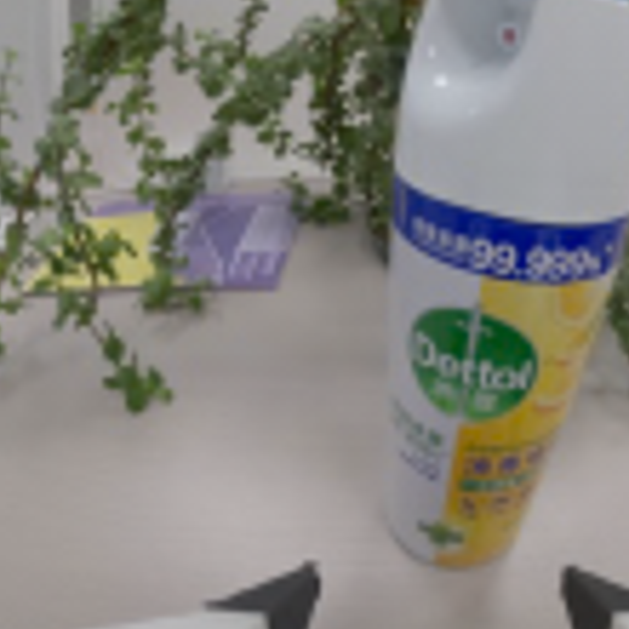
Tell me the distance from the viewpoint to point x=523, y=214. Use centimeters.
10 cm
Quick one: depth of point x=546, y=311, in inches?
4 in
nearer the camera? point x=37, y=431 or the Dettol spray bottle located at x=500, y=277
the Dettol spray bottle located at x=500, y=277
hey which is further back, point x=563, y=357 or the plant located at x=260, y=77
the plant located at x=260, y=77
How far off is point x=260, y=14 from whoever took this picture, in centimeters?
42 cm
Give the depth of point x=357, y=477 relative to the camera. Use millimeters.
239 mm
